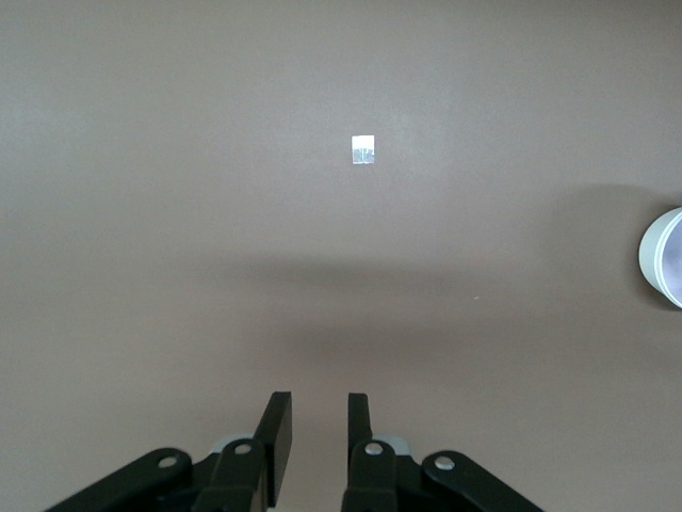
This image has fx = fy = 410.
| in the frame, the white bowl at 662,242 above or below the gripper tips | above |
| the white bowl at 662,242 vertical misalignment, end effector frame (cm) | up by 5.8 |
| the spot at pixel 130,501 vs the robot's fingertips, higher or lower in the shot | lower |
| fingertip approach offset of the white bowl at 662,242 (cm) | 27.1 |
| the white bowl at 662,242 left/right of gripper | right |
